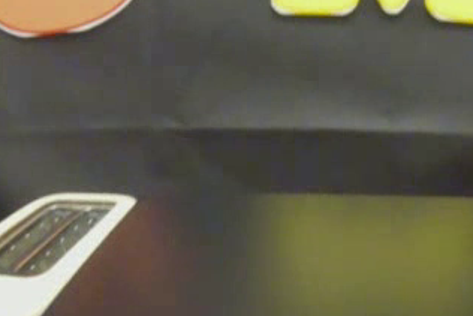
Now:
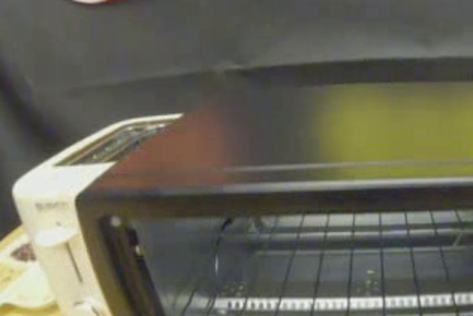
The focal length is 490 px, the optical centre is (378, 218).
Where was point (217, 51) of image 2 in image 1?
[156, 105]
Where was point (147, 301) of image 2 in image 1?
out of view
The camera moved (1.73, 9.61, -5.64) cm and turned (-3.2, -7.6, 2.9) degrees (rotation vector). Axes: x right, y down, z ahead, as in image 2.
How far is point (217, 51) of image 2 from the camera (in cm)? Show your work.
Same point in image 1: (156, 105)
Lens distortion: too large to triangulate
Depth by eye: about 67.7 cm
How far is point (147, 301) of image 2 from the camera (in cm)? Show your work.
Same point in image 1: out of view, so can't triangulate
Depth by eye: about 26.6 cm
